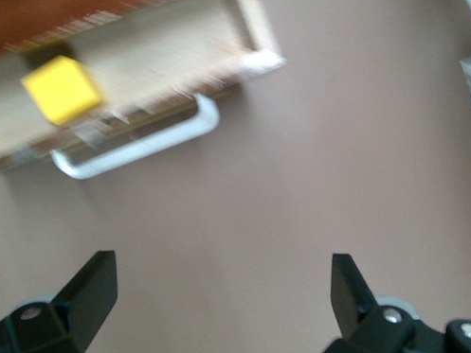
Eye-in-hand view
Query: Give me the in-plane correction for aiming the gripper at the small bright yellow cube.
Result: Left by 17.2 cm, up by 7.8 cm
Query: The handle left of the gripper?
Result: Yes
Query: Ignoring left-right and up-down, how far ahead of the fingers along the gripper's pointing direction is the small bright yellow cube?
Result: ~20.2 cm
